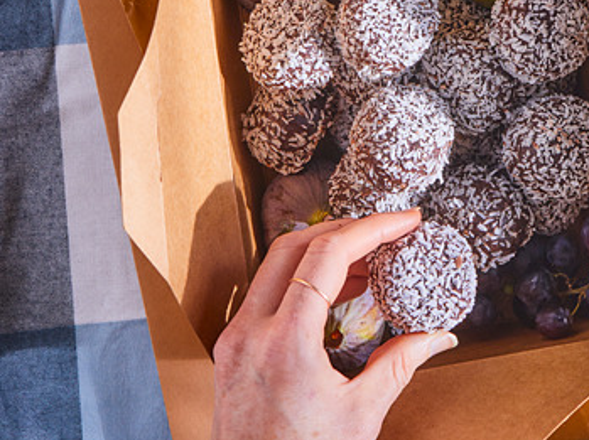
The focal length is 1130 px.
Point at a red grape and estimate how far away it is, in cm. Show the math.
Position in the image: (535, 289)
Opposite edges: (529, 312), (542, 268)
Apparent span = sqrt((542 - 529)^2 + (312 - 268)^2) = 46 px
True span ≈ 2.2 cm
Depth = focal length * true span / apparent span = 1130 * 2.2 / 46 = 54.0 cm
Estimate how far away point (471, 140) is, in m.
0.56
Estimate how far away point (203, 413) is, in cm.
52.0
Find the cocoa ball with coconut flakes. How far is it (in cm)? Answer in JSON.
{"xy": [468, 68], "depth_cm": 53.0}
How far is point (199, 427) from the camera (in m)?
0.52
